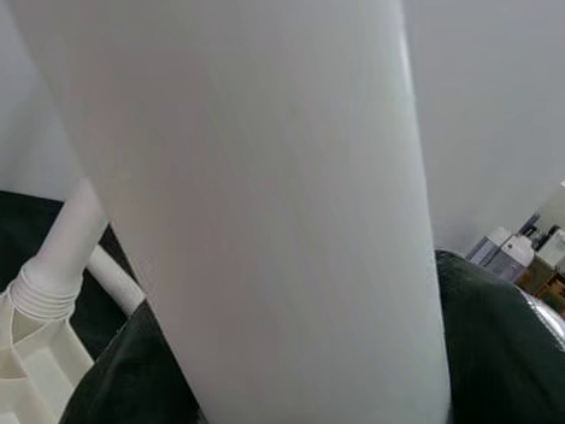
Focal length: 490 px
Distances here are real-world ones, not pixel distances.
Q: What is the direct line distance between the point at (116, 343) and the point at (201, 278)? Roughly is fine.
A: 0.02 meters
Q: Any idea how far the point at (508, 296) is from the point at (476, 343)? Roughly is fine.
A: 0.01 meters
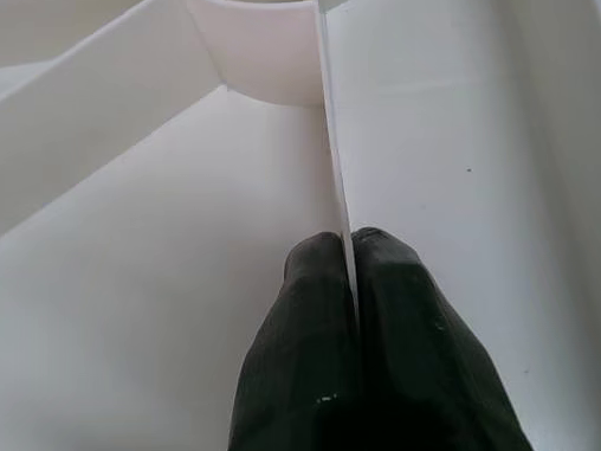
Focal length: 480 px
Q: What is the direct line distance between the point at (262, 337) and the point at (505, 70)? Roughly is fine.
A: 0.11 meters
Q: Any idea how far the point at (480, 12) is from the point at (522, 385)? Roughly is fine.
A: 0.11 meters
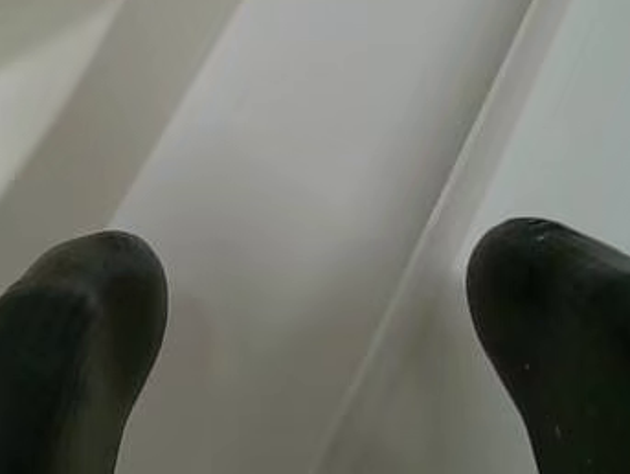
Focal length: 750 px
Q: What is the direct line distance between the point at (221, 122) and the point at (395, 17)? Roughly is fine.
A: 0.04 meters
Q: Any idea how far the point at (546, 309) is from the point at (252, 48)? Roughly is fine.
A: 0.09 meters
